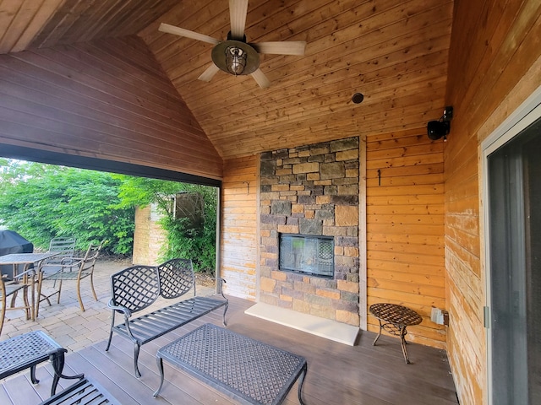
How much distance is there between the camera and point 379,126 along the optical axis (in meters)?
2.82

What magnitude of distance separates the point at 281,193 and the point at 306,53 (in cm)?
195

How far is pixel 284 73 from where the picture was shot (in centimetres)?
257

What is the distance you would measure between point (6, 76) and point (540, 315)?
3746 mm

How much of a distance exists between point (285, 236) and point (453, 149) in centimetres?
241

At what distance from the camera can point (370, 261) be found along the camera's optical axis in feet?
9.49

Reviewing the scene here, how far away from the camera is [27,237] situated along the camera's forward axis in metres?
5.99

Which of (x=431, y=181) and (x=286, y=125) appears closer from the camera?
(x=431, y=181)

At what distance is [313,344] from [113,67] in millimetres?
4037

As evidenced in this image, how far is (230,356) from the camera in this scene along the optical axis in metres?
1.81

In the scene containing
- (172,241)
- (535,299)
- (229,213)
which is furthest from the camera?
(172,241)

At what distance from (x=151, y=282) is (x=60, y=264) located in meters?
2.24

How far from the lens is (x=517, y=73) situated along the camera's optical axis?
2.78 ft

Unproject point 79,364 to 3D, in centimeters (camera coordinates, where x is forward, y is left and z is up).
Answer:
(219, 192, -162)

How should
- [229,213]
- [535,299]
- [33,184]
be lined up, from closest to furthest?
1. [535,299]
2. [229,213]
3. [33,184]

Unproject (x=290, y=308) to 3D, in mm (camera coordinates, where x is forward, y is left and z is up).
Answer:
(3461, -314, -1677)

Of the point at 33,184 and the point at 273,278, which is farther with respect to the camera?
the point at 33,184

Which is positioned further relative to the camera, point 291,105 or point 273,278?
point 273,278

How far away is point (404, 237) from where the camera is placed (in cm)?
271

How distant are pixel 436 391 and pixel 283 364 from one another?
1.43 meters

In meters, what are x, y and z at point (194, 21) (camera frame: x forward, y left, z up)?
(2.35, 0.81, 1.94)

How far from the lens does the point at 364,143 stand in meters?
2.97

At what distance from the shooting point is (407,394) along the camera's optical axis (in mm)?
1901
